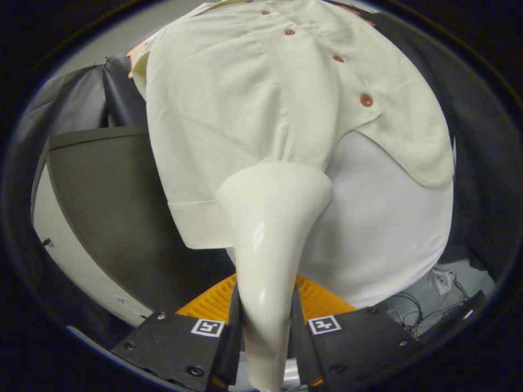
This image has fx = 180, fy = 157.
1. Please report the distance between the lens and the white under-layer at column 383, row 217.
The white under-layer at column 383, row 217 appears at a camera distance of 169 millimetres.
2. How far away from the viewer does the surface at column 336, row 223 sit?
From the viewpoint of this photo, the surface at column 336, row 223 is 175 millimetres away.
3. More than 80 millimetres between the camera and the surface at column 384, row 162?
Yes.
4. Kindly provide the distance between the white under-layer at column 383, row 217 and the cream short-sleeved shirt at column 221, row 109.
The direct distance between the white under-layer at column 383, row 217 and the cream short-sleeved shirt at column 221, row 109 works out to 227 millimetres.
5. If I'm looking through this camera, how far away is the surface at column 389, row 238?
The distance from the camera to the surface at column 389, row 238 is 169 millimetres.
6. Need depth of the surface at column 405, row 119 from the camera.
In camera coordinates, the surface at column 405, row 119 has a depth of 134 millimetres.
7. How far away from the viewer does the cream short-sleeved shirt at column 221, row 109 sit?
The distance from the camera to the cream short-sleeved shirt at column 221, row 109 is 168 millimetres.
